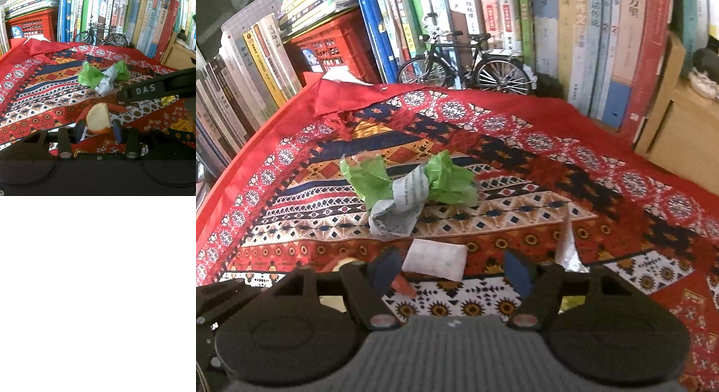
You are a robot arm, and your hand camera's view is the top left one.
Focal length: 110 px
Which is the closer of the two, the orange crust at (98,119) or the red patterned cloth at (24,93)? orange crust
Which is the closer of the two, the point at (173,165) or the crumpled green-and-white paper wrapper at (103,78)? point at (173,165)
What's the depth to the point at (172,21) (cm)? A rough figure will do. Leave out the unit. 21
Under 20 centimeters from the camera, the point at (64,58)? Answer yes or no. no
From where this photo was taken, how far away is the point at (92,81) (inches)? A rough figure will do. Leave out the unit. 8
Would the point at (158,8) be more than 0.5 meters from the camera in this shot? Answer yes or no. no
